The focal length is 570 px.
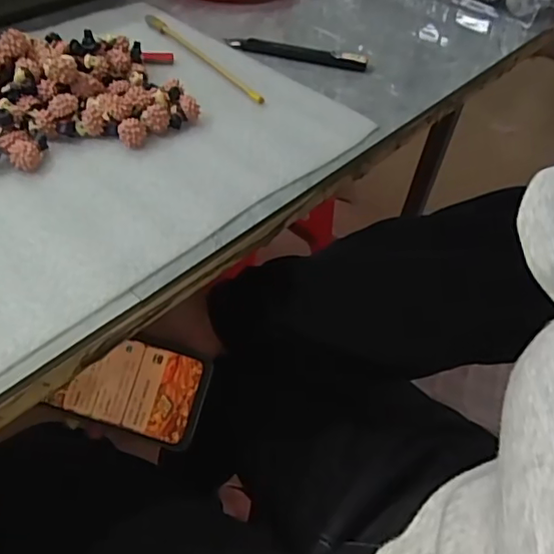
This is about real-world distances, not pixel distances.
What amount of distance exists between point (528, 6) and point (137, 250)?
1.802 feet

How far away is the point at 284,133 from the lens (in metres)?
0.450

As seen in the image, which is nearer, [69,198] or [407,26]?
[69,198]

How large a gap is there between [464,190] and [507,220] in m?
1.835

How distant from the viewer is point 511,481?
221 mm

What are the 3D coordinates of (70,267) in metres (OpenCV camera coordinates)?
(-0.123, -0.006, 0.331)

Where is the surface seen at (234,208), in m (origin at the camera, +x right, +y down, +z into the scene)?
(-0.029, -0.048, 0.385)

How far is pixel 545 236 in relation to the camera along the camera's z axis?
0.285 m

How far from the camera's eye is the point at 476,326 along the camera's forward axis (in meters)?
0.356

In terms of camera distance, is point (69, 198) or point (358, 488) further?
point (358, 488)

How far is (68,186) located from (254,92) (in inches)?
7.23

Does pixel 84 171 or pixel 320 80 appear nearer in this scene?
pixel 84 171

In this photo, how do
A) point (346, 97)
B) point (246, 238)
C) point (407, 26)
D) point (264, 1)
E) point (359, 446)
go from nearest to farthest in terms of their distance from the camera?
point (246, 238) < point (359, 446) < point (346, 97) < point (264, 1) < point (407, 26)

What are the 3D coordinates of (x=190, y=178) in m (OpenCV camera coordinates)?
(-0.062, -0.071, 0.400)

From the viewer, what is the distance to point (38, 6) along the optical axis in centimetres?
56.9

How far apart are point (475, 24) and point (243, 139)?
1.262 feet

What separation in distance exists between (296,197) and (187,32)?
0.839ft

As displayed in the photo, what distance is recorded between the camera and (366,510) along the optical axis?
0.399 meters

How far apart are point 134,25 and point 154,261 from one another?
33.5 centimetres

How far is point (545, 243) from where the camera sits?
0.284 m

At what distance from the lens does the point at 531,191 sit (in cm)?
30.1

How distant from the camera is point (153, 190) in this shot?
388mm

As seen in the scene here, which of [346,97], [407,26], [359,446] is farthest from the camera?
[407,26]
